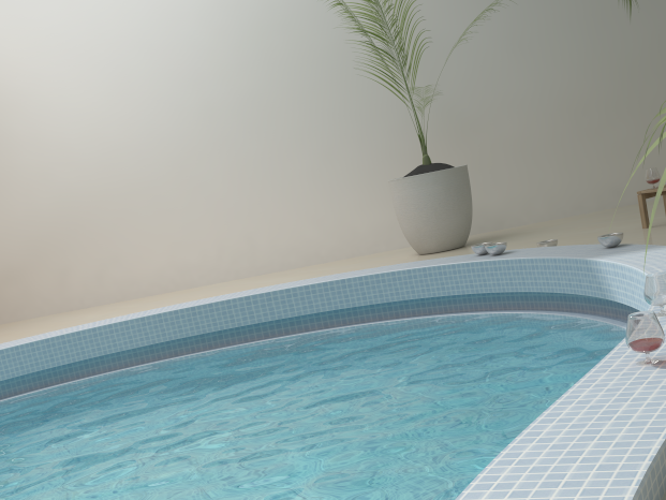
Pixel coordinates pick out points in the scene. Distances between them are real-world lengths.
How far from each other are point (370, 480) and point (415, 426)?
572 mm

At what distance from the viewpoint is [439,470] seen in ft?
9.96

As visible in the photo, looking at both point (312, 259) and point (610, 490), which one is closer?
point (610, 490)

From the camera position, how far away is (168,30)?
8881 millimetres

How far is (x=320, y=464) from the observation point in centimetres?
339

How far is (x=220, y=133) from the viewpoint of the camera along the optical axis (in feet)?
29.2

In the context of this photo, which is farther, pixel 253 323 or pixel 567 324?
pixel 253 323

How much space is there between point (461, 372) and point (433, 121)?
4619mm

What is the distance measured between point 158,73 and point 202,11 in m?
0.69

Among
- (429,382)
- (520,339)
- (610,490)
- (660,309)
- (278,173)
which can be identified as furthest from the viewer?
(278,173)

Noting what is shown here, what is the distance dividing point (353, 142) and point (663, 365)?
6.46 metres

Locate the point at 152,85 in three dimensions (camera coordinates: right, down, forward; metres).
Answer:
(-1.64, -1.50, 8.95)

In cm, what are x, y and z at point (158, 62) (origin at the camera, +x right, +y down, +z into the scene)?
(-159, -170, 892)

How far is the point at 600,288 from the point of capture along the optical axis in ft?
15.7

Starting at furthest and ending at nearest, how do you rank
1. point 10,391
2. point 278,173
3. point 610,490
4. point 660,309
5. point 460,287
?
point 278,173 > point 10,391 > point 460,287 > point 660,309 > point 610,490

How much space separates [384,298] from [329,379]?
1519 millimetres

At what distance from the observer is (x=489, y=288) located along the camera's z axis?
5.76 m

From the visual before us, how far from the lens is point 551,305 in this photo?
549cm

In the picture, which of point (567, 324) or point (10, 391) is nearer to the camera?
point (567, 324)

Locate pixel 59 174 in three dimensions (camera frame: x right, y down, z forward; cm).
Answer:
(-256, -70, 915)

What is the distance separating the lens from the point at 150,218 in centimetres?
907

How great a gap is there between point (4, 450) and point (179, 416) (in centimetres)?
89

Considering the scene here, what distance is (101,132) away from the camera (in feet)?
29.7
